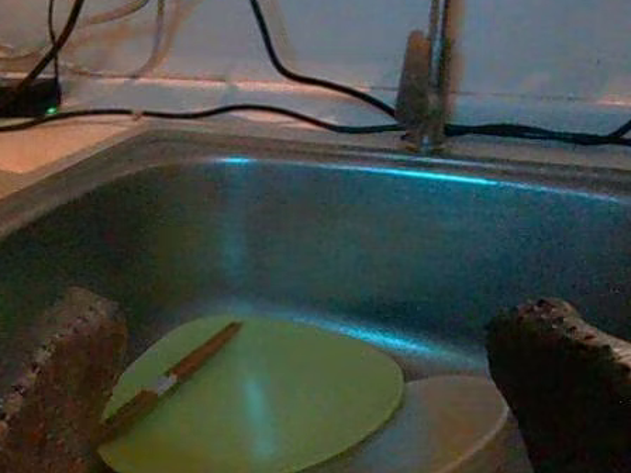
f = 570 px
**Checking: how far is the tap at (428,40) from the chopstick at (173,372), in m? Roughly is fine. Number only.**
0.32

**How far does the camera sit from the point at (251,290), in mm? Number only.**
519

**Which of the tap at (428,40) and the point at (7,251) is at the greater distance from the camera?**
tap at (428,40)

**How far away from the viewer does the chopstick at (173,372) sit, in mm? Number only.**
447

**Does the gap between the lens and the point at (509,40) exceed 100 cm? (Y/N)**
N

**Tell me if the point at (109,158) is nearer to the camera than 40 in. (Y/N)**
Y

